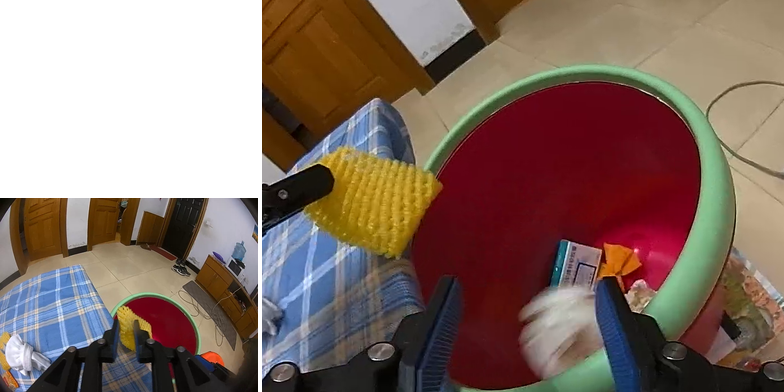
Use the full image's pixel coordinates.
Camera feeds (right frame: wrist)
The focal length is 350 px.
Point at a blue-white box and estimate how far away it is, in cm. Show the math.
Location: (574, 263)
Edges: (554, 262), (597, 272)
Apparent size = √((597 - 554)² + (272 - 262)²) = 44 px
Real size ≈ 5.1 cm
Depth = focal length × real size / apparent size = 350 × 5.1 / 44 = 40.6 cm
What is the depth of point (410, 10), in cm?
150.7
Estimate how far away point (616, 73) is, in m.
0.226
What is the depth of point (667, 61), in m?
1.045
